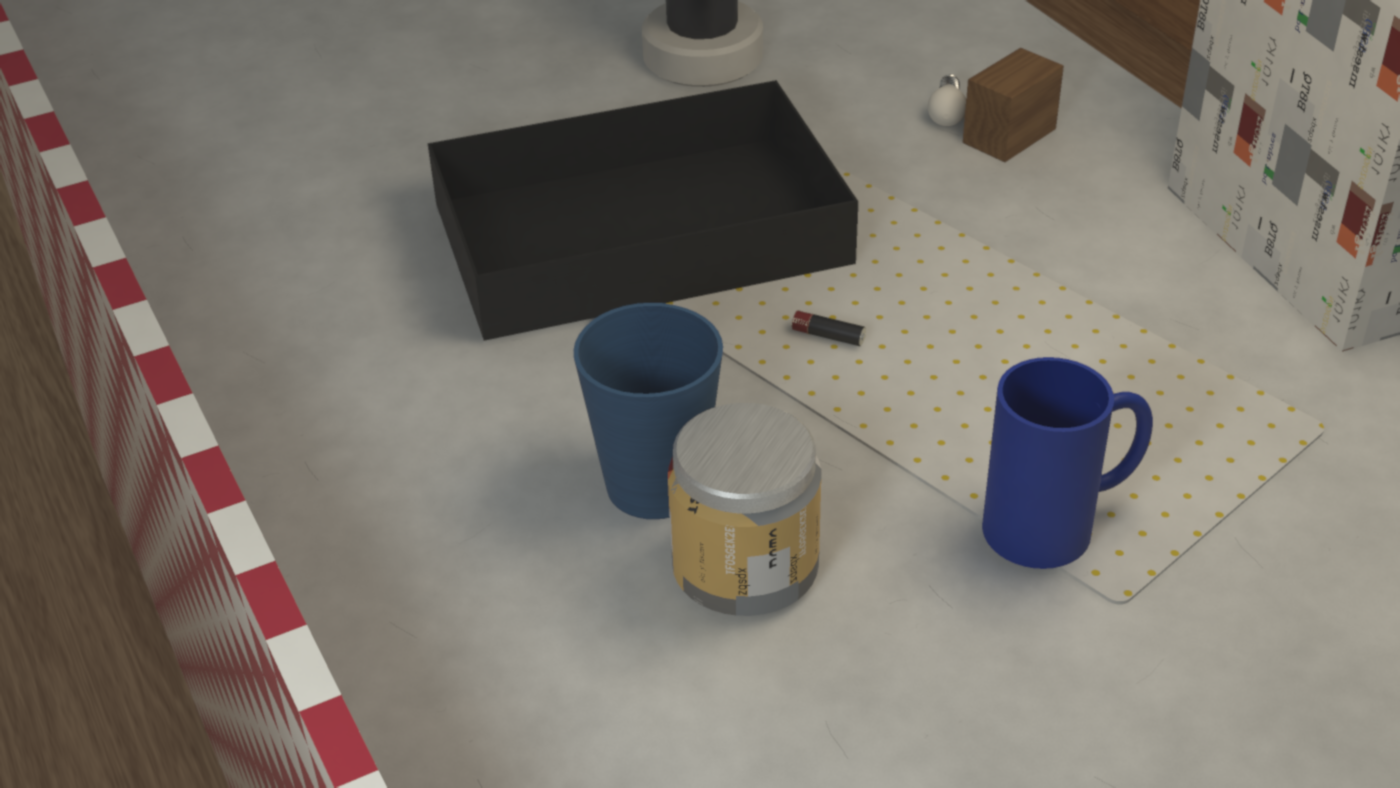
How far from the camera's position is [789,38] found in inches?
61.38

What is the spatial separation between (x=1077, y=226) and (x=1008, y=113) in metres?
0.109

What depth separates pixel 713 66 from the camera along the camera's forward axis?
58.41 inches

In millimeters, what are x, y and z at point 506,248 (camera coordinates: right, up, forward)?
(-144, 108, 1318)

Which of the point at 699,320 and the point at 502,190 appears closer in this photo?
the point at 699,320

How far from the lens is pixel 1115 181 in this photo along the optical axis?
1.377 metres

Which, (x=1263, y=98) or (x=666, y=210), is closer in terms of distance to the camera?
(x=1263, y=98)

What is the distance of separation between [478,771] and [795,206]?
0.558 meters

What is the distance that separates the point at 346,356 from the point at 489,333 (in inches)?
3.96

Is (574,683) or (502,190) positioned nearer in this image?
(574,683)

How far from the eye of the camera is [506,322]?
1.235m

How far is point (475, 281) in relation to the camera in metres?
1.208

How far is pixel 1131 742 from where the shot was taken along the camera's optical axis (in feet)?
3.159

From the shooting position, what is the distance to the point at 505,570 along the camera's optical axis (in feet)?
3.520

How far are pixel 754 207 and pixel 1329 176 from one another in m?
0.415

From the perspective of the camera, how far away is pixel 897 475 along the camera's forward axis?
3.703ft

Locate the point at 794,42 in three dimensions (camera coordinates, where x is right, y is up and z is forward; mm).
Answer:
(83, 308, 1553)

